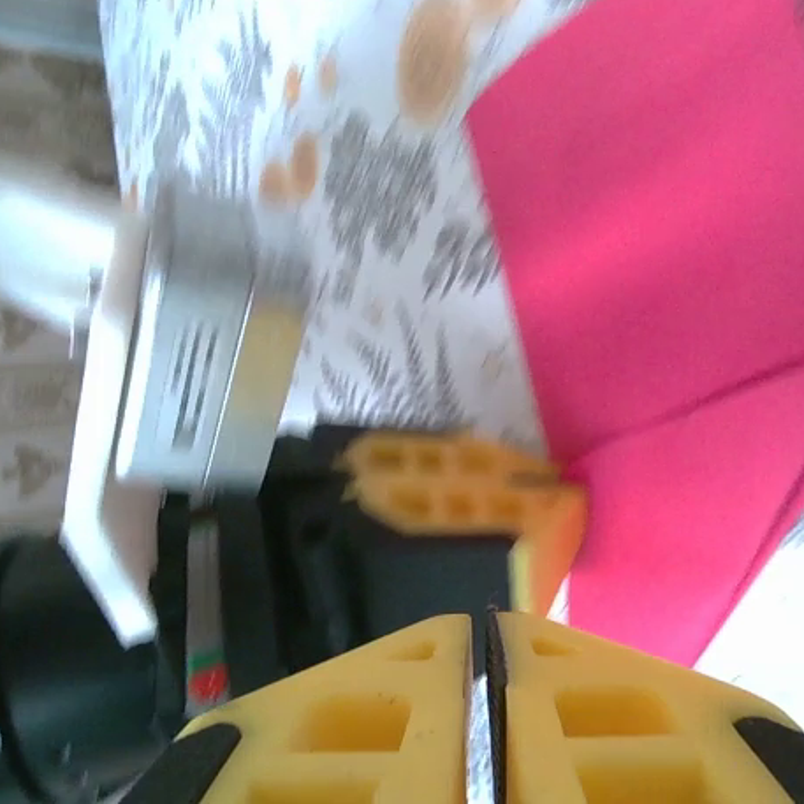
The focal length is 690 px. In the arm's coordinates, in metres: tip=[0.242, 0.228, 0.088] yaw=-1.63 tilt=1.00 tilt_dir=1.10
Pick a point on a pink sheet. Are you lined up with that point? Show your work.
Pink sheet: pixel (671, 197)
Spot straight below the gripper: (797, 532)
Gap right in the picture: about -0.031 m
Gap up in the picture: about 0.070 m
Picture right, in the arm's axes = (cos(yaw), sin(yaw)) = (cos(-1.63), sin(-1.63)) = (-0.059, -0.998)
Picture up, in the arm's axes = (-sin(yaw), cos(yaw)) = (0.998, -0.059)
Move = gap right * picture right + gap up * picture up = -0.031 * (-0.059, -0.998) + 0.070 * (0.998, -0.059) = (0.072, 0.027) m
Target = tip + move = (0.242, 0.228) + (0.072, 0.027) = (0.314, 0.255) m
Length of the move = sqrt(0.072^2 + 0.027^2) = 0.077 m
Lined up (within 0.02 m)? 0.077 >= 0.02, so no
